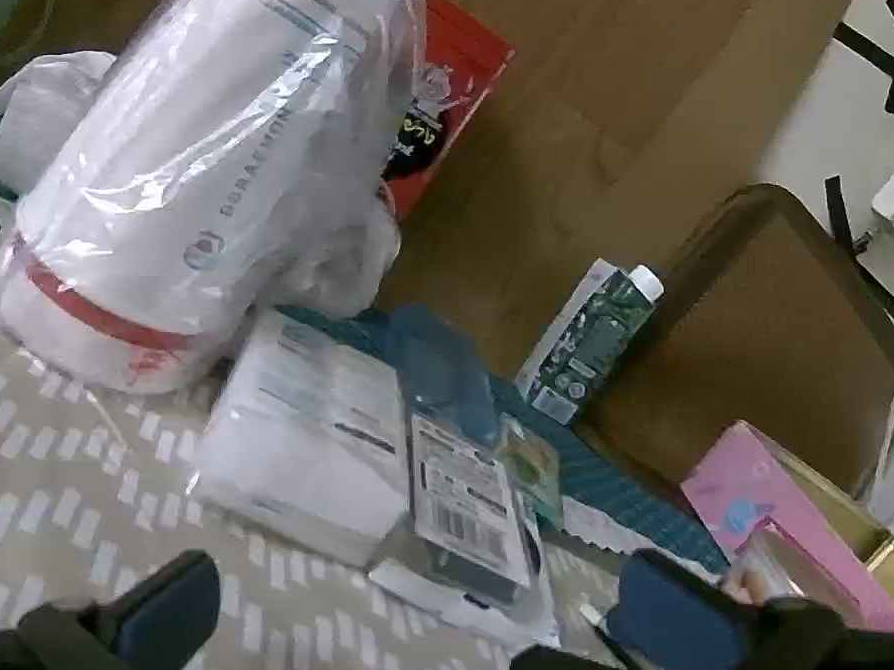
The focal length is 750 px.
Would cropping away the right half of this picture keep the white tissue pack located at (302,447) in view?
yes
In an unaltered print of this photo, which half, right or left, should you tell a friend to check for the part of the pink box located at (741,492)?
right
